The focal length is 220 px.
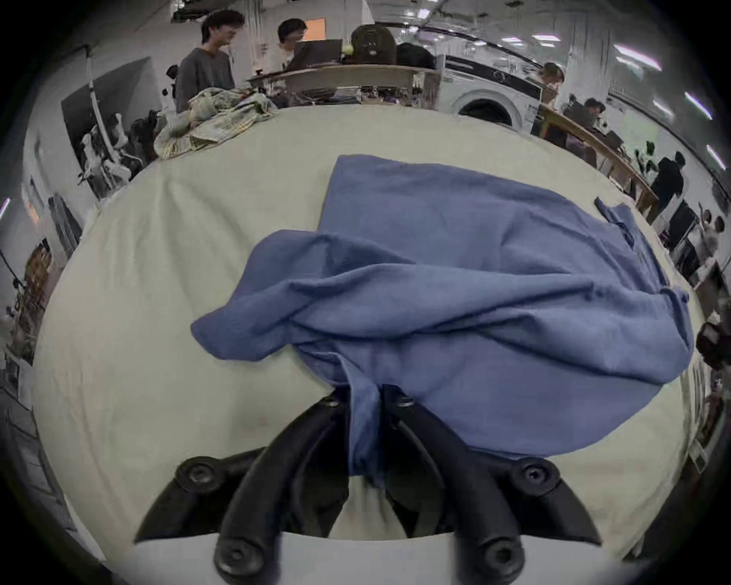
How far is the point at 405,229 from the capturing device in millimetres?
181

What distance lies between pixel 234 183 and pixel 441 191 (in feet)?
0.764

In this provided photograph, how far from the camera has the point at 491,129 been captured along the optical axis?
17.13 inches

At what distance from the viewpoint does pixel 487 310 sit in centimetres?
13.7

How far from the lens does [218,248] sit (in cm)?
14.1

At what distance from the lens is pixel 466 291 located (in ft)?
0.449

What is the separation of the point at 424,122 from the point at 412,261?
43.2cm

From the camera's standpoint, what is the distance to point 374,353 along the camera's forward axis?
5.41 inches

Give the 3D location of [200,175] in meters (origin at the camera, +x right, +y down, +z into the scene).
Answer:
(-0.246, -0.175, 0.229)

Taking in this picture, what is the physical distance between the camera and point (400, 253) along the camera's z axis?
0.548 feet

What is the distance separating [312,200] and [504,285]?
0.553ft

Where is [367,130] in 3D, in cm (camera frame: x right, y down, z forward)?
(0.3, -27.7, 30.3)

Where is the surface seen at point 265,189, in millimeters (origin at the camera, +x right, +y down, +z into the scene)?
(-101, -105, 187)

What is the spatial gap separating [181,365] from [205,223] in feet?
0.436

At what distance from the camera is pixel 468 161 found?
241 mm

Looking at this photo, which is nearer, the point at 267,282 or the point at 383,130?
the point at 267,282

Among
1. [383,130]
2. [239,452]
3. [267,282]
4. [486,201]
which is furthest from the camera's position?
[383,130]

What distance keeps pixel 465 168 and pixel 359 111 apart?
0.409 m

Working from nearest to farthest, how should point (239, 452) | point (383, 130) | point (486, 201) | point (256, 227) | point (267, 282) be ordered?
point (239, 452), point (267, 282), point (256, 227), point (486, 201), point (383, 130)

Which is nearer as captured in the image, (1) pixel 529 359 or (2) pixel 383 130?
(1) pixel 529 359

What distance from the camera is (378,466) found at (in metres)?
0.098

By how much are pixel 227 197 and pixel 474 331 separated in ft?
0.855

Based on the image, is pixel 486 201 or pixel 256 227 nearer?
pixel 256 227
